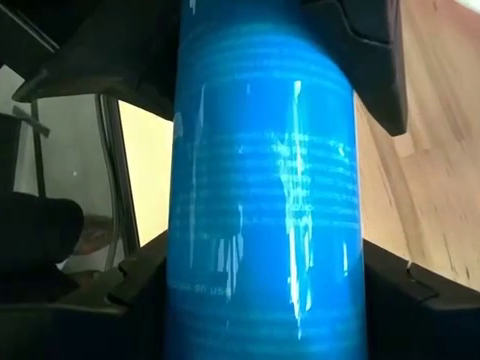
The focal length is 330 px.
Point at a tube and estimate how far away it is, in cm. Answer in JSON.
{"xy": [265, 264], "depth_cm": 6.1}
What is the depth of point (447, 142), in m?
0.177
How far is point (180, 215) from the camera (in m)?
0.071
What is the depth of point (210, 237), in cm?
6.5
